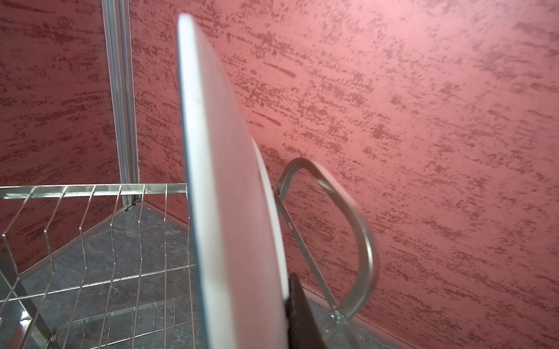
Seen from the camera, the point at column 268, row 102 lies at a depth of 396 millimeters.
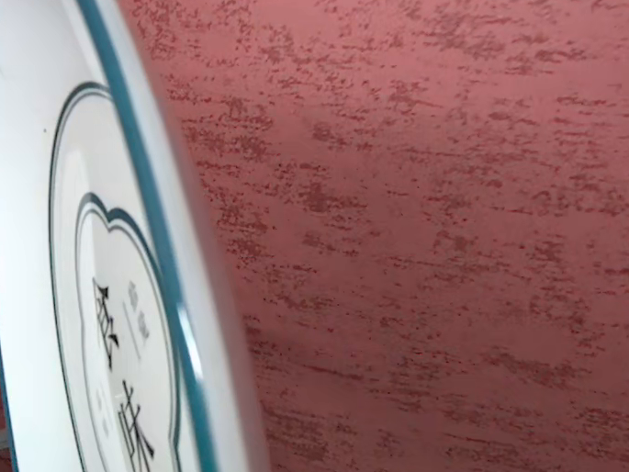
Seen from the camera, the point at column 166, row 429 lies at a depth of 136 millimeters.
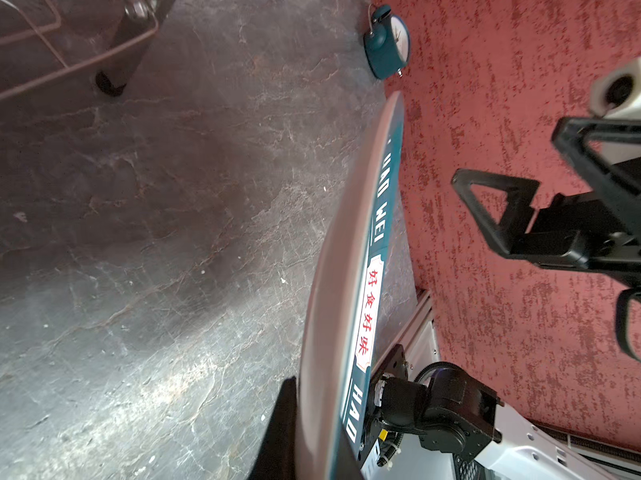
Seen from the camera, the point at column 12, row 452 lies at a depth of 131 millimeters.
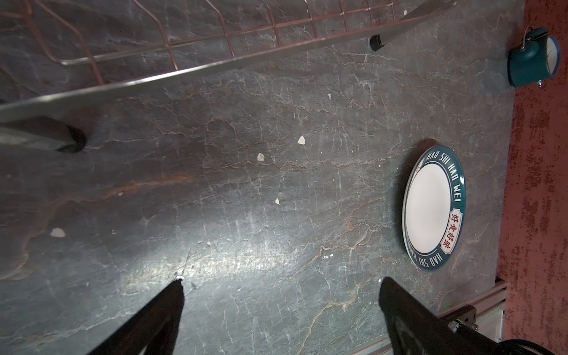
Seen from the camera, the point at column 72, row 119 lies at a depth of 125 millimeters.
